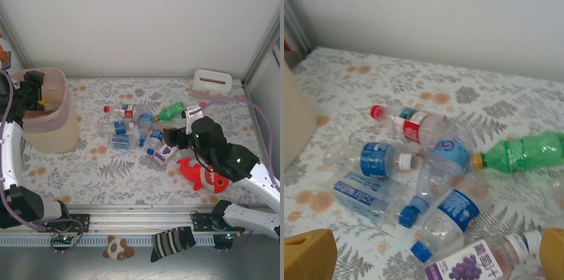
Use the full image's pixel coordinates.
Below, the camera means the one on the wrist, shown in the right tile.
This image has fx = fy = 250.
Wrist camera view: which way, up or down, to aim the gripper at the grape-labelled bottle located at (477, 268)?
a. down
b. up
-> a
Project the fingertip-to-grape-labelled bottle located at (477, 268) vector onto the approach axis: how long is it?
a. 30 cm
b. 55 cm
c. 16 cm
d. 9 cm
-> c
